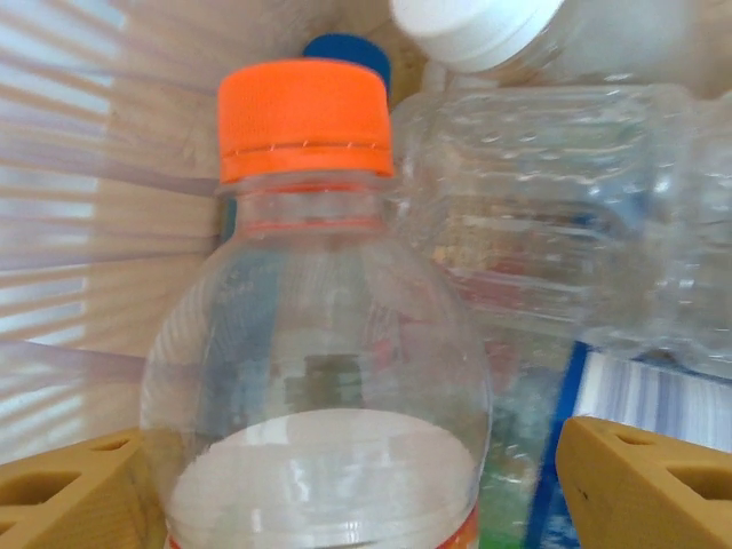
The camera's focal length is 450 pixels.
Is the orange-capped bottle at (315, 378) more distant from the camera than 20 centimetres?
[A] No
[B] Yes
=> [A] No
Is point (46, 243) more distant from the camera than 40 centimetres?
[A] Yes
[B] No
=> [B] No
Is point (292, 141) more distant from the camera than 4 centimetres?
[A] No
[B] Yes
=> [B] Yes
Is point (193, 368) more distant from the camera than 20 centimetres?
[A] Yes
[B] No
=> [B] No
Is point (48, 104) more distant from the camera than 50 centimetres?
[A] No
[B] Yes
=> [A] No
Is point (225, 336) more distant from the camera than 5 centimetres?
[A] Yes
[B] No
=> [A] Yes
